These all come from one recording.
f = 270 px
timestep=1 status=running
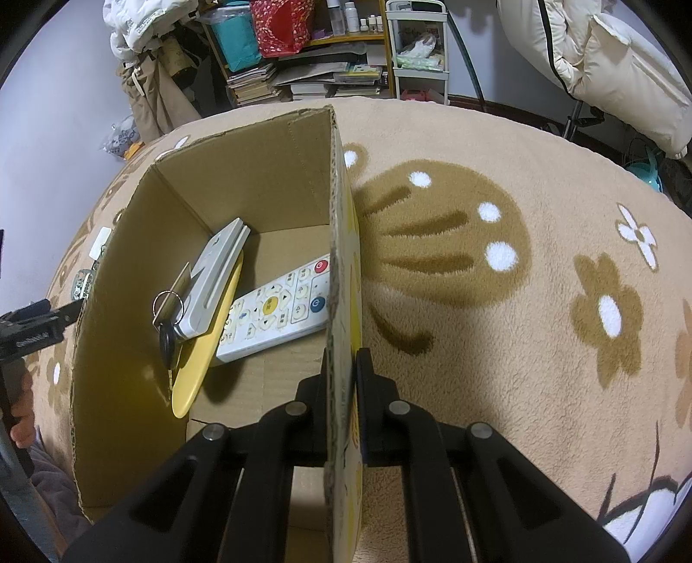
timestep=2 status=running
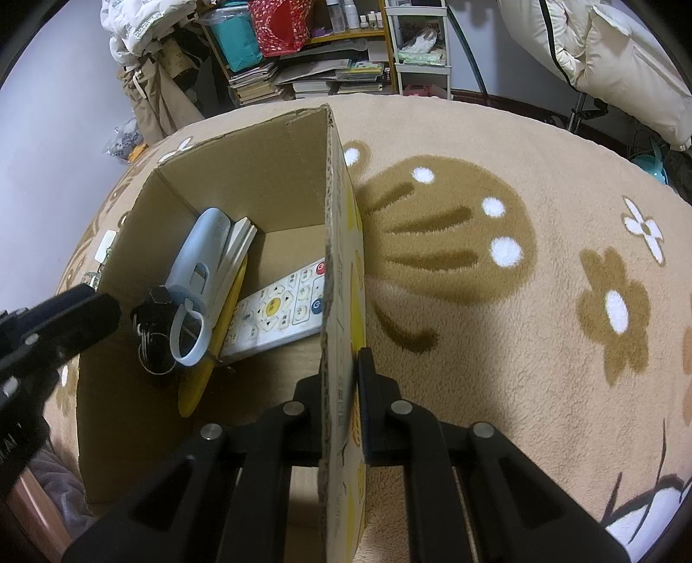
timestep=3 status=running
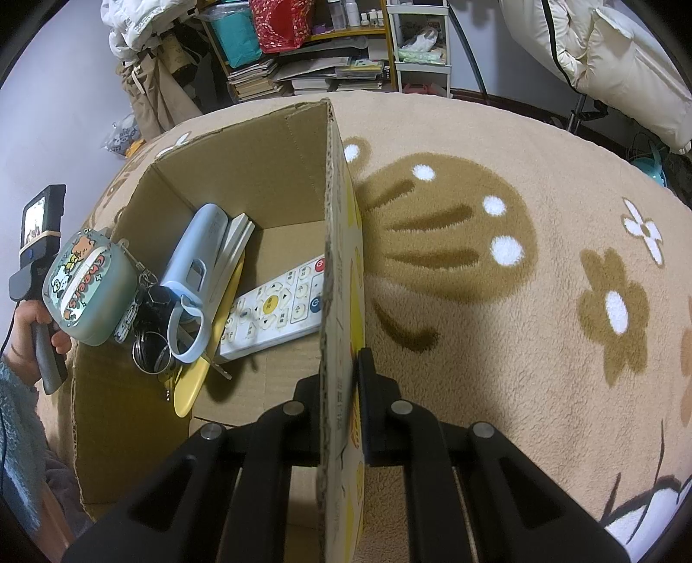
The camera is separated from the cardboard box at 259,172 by 17.1 cm.
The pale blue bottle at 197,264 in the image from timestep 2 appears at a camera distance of 15.6 cm.
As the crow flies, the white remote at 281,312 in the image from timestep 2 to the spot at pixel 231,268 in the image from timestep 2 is 7.4 cm.
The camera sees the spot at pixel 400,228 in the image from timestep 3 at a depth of 20.4 cm.
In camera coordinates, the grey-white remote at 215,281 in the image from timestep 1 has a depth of 16.7 cm.
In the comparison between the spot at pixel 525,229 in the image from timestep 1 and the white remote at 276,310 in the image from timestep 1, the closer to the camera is the white remote at 276,310 in the image from timestep 1.
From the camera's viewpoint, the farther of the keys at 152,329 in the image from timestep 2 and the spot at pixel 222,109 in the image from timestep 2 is the spot at pixel 222,109 in the image from timestep 2.
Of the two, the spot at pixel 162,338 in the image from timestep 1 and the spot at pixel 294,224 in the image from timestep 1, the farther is the spot at pixel 294,224 in the image from timestep 1.
